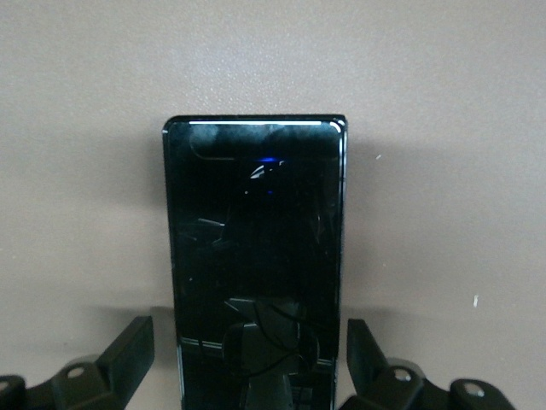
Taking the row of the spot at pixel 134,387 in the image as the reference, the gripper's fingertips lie above it.
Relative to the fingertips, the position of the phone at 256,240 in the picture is higher.
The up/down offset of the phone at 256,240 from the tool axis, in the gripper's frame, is 50 mm up.
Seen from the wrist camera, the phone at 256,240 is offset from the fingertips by 3 mm to the right.
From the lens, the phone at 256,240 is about 131 mm away.
